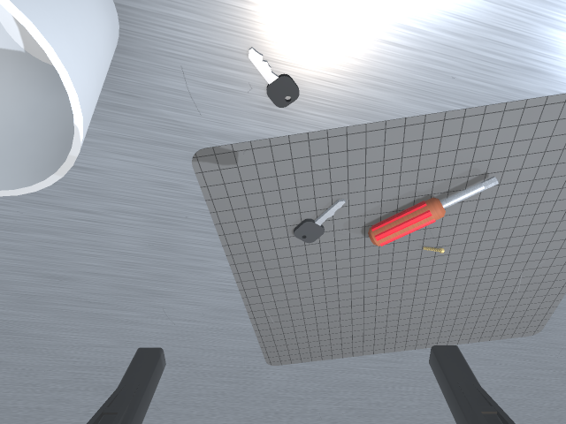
What's the straight distance from the cup seen at [41, 88] over to the screwdriver seen at [420, 215]?
Options: 0.544 metres | 0.264 metres | 0.129 metres | 0.063 metres
0.264 metres
Seen from the camera, which is farther off, the cup seen at [41, 88] or the bolt seen at [434, 249]?
Options: the cup | the bolt
the bolt
What is the depth value of the surface at [514, 300]?
Options: 0.183 metres | 0.122 metres | 0.408 metres | 0.273 metres
0.408 metres
Need the farther of the key seen at [275, 82] and the screwdriver seen at [420, 215] from the camera.
Options: the key | the screwdriver
the screwdriver
Which is the more faraway one, the surface at [364, 401] or the surface at [88, 96]?
Options: the surface at [88, 96] | the surface at [364, 401]
the surface at [364, 401]
camera distance: the surface at [546, 352] less than the surface at [543, 169]?
Options: No | Yes
No
Say the depth of the surface at [52, 408].
Options: 2.589 metres | 1.181 metres | 0.539 metres | 0.246 metres
0.539 metres
